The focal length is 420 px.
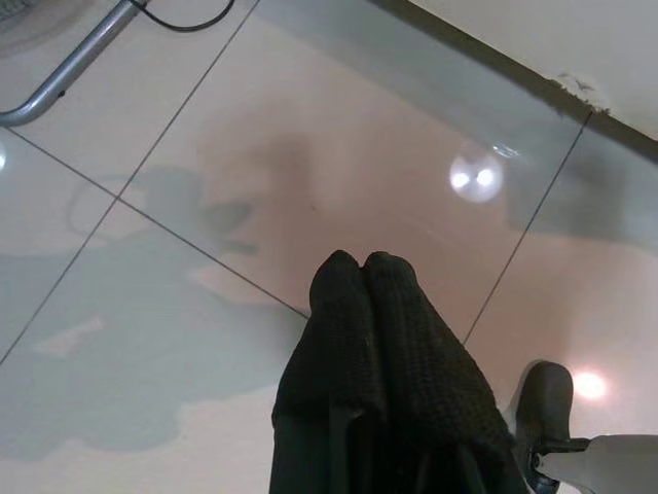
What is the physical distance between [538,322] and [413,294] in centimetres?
63.4

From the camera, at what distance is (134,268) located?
0.633m

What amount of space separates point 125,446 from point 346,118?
0.597 metres

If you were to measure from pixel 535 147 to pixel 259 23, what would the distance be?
49.5cm

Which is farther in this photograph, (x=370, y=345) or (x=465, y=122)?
(x=465, y=122)

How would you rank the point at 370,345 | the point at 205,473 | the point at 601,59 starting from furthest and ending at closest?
the point at 205,473, the point at 601,59, the point at 370,345

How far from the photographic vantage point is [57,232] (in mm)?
640

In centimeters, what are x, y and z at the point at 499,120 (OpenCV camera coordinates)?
(26.7, -20.4, 66.1)

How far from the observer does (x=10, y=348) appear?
0.619 m

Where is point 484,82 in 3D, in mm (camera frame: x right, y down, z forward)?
(246, -268, 669)

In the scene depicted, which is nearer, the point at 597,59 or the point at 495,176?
the point at 597,59

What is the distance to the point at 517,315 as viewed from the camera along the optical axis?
628mm

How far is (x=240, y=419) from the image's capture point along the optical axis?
1.980ft

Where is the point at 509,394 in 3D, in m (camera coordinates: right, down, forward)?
(0.263, 0.219, 0.615)

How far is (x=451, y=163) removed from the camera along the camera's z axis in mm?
654

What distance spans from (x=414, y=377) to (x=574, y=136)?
2.390 ft

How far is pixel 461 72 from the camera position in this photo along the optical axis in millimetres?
672

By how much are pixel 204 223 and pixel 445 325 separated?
0.612 meters

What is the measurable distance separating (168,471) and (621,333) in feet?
2.310

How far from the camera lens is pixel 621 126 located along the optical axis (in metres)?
0.660

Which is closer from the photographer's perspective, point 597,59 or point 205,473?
point 597,59

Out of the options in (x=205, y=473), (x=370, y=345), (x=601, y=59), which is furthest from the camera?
(x=205, y=473)

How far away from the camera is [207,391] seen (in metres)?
0.608
